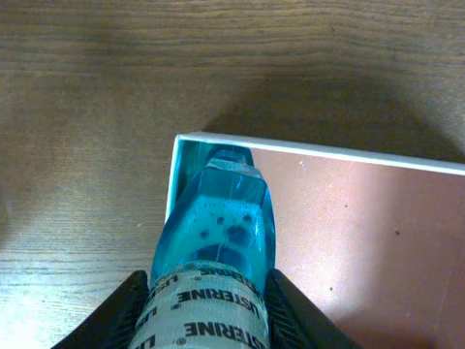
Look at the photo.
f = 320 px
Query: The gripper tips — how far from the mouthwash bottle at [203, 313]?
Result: About 2.6 centimetres
